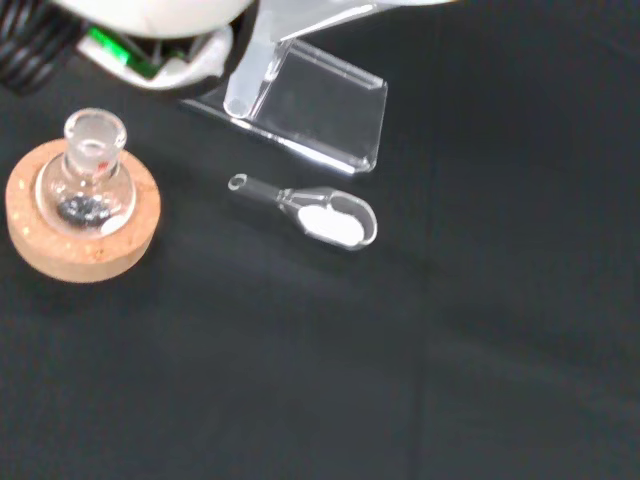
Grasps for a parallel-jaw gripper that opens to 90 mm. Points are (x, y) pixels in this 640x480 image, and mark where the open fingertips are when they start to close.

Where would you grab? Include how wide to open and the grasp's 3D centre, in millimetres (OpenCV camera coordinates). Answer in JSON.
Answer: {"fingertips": [[310, 241], [318, 185]], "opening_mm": 47, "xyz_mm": [-6, -20, 424]}

